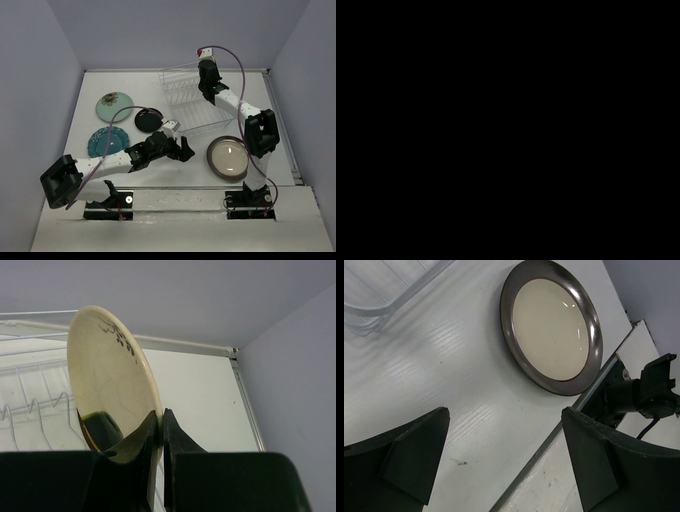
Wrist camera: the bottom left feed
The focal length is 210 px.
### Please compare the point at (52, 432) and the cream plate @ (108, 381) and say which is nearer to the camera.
cream plate @ (108, 381)

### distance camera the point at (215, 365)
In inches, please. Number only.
20.9

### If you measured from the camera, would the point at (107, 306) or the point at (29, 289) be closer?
point at (29, 289)

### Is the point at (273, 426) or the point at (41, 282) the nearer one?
point at (41, 282)

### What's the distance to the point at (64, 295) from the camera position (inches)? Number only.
12.7

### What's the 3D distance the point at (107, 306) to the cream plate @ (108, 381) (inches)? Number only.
8.7

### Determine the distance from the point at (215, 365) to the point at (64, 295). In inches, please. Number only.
14.3

